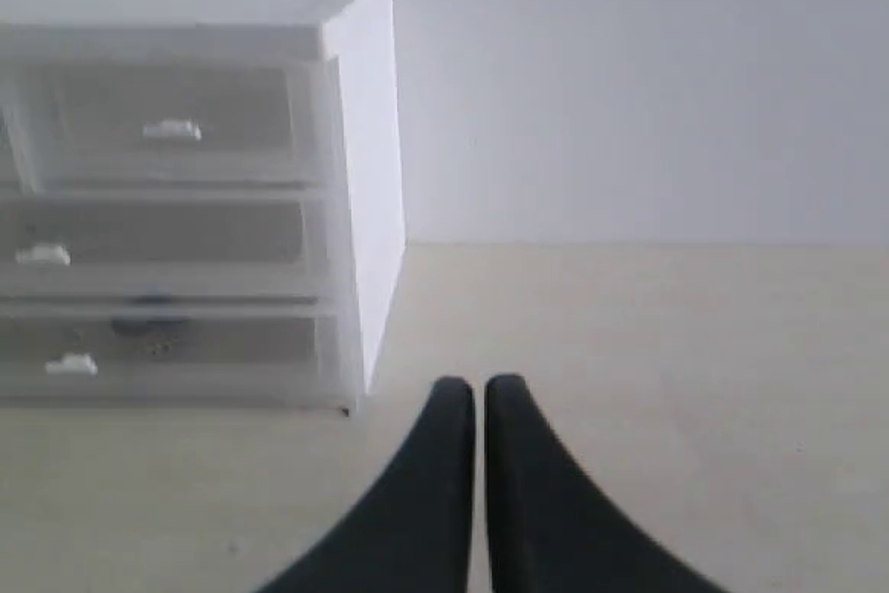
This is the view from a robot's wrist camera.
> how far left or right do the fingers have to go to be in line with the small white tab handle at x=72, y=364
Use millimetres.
left: 251
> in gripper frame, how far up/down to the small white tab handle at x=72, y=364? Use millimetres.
down: 171
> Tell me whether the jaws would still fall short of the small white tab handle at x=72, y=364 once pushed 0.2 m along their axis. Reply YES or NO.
YES.
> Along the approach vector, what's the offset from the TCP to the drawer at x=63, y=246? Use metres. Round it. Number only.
0.32
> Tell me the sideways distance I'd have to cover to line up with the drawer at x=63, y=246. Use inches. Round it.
left: 10
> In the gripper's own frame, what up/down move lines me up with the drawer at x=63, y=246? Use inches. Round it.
down: 4
